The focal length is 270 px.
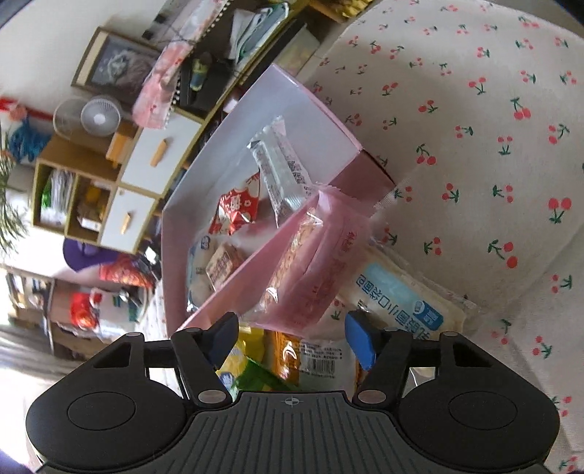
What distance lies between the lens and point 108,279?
131.7 centimetres

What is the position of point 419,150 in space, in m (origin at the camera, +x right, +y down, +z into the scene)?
(0.082, -0.066, 0.155)

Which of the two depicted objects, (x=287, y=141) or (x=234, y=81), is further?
(x=234, y=81)

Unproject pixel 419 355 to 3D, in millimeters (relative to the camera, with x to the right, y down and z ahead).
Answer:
(42, 35, 80)

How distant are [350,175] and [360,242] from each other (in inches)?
1.49

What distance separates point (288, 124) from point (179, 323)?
0.240m

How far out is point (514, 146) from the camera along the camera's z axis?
0.352 feet

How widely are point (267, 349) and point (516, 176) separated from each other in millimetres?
209

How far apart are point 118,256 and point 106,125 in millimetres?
703

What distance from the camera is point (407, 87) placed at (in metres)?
0.169

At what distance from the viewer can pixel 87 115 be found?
0.742 metres

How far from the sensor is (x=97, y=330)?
145.2 cm

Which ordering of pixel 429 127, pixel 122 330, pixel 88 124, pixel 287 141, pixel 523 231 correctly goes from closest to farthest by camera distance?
pixel 523 231, pixel 429 127, pixel 287 141, pixel 88 124, pixel 122 330

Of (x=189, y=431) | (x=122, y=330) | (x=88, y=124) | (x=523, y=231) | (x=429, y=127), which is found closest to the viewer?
(x=189, y=431)

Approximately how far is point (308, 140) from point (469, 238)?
0.168 m

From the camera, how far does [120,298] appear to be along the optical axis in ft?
5.204

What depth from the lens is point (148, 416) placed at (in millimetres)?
45

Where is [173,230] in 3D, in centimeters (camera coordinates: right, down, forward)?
(-16.2, -2.8, 34.2)

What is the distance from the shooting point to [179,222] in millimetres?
356

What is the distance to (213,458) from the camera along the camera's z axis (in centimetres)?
3.7

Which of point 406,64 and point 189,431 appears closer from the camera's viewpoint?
point 189,431

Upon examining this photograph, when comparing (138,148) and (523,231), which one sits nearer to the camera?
(523,231)

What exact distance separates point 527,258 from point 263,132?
243 mm
